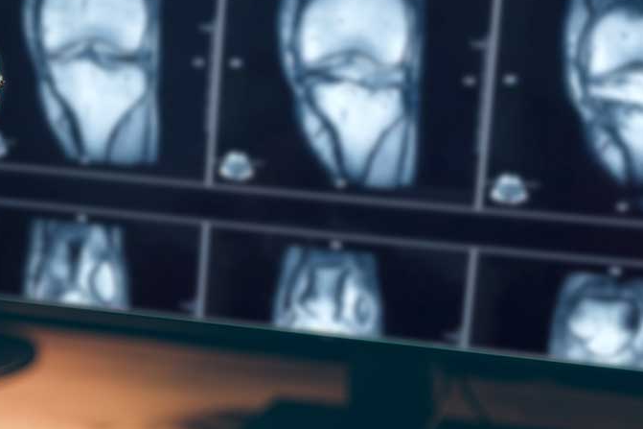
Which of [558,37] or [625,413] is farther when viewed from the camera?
[625,413]

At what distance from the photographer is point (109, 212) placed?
1.38m

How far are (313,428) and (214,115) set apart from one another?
342 mm

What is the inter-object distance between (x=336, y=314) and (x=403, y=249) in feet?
0.30

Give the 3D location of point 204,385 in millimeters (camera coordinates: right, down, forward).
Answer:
(-138, 202, 1643)

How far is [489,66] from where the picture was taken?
1277mm

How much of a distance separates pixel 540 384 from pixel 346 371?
24cm

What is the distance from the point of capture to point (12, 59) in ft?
4.61

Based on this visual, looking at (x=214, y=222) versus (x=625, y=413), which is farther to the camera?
(x=625, y=413)

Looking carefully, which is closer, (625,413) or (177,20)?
(177,20)

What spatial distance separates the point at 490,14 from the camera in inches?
50.1

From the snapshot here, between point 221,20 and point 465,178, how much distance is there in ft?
0.90

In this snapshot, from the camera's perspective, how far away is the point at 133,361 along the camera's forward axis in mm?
1726

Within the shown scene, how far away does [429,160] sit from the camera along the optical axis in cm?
130

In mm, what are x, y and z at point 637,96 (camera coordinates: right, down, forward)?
(275, -101, 1251)

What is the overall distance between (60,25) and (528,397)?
0.71m

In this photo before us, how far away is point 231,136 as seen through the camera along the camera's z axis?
4.42ft

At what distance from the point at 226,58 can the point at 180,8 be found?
65 mm

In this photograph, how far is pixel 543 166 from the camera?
4.18 feet

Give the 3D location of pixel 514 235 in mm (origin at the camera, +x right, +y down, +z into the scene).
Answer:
(175, 20, 1290)

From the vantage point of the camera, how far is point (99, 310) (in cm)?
139
